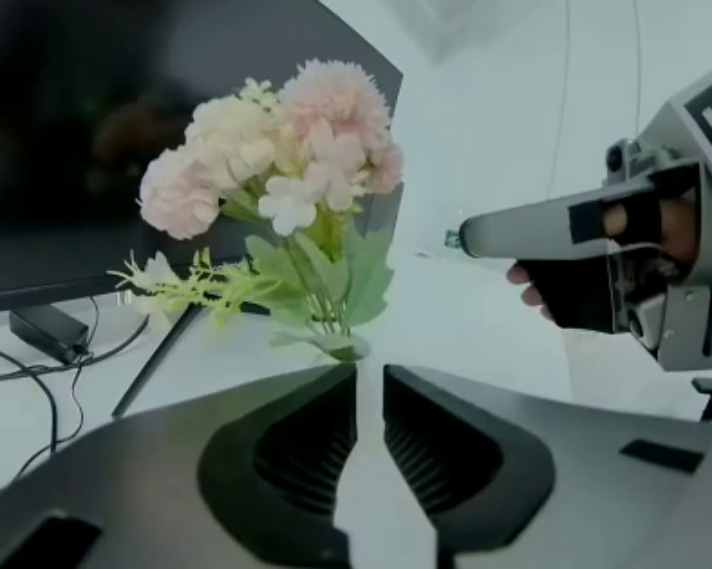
Could you estimate how far the point at 322,194 is from the camera?
=> 11.7 cm
In this picture, how far from the camera is the point at 580,183?
=> 77.6 cm
Find the distance between the flowers @ 288,186 and the camera.
=> 11.0 cm
How far does the camera sit from the point at 364,317?
=> 16.6 cm
For this image, determine the depth of the point at 273,264.
=> 14.4 cm
What's the distance between the flowers @ 288,186 and the point at 322,194?
=> 1.6 cm
is the point at 214,226 further away than 40 cm from cam
Answer yes or no.
=> no
Please verify whether the lens is less than 80 cm from the point at 364,67. Answer yes or no.
=> yes
